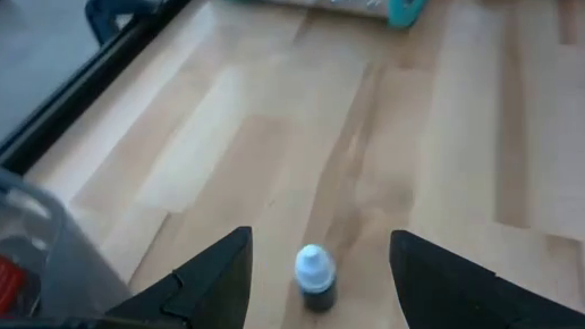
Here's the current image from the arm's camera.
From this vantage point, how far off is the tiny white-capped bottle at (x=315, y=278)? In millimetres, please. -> around 159 millimetres
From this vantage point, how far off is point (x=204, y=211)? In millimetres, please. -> around 232 millimetres
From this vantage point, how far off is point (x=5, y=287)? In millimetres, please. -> around 175 millimetres
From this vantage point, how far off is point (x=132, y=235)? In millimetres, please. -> around 226 millimetres
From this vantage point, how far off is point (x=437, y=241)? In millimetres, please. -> around 203 millimetres
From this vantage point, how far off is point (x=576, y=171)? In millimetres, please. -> around 222 millimetres
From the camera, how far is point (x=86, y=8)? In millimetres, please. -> around 366 millimetres
